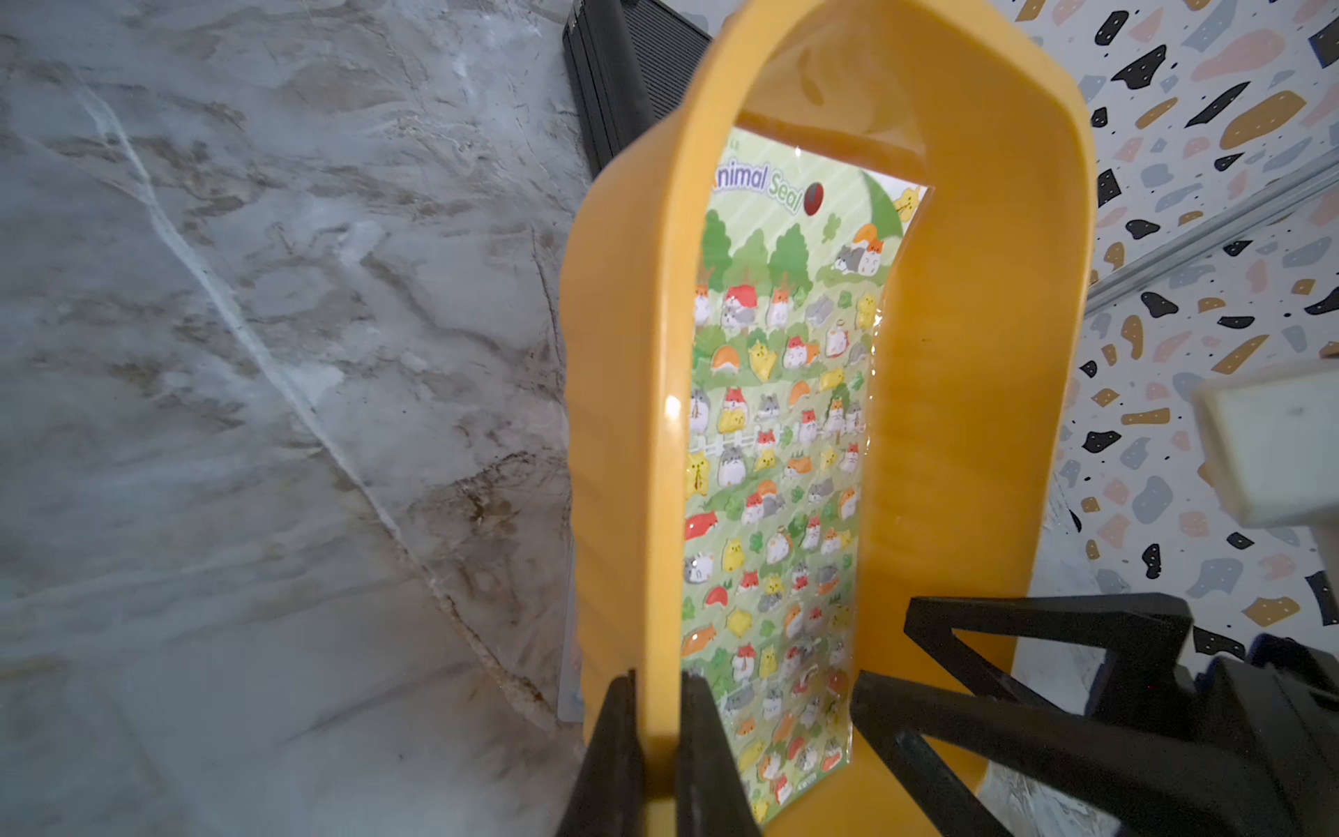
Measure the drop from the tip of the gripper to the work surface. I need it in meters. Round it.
Approximately 0.11 metres

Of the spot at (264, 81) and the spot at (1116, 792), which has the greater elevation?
The spot at (1116, 792)

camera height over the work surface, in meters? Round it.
Approximately 0.20 metres

